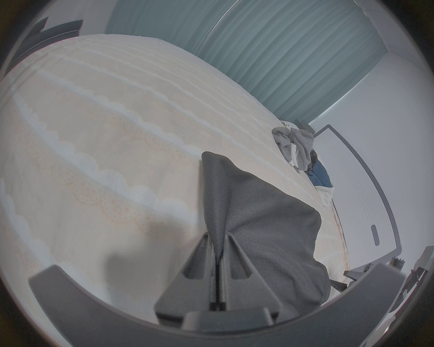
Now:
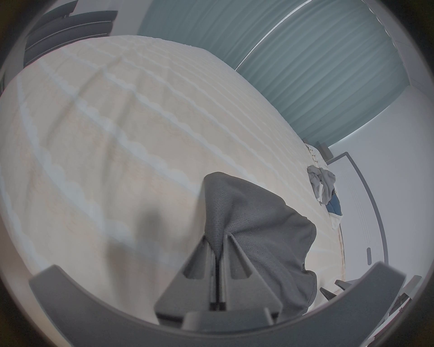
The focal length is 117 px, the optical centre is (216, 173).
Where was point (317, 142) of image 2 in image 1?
[295, 120]
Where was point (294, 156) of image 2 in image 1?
[245, 111]
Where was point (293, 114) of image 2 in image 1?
[264, 92]
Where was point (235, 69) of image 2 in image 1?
[195, 54]
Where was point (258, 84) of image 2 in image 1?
[222, 65]
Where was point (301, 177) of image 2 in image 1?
[251, 128]
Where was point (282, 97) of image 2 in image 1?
[249, 75]
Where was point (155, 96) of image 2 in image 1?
out of view
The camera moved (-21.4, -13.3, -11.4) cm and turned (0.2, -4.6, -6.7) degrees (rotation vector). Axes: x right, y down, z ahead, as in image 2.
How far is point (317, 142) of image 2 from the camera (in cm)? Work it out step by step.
In image 1: (295, 120)
Lens distortion: too large to triangulate
Estimated depth ~ 138.4 cm
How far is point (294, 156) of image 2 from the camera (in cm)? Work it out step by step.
In image 1: (245, 111)
Lens distortion: too large to triangulate
Estimated depth ~ 49.9 cm
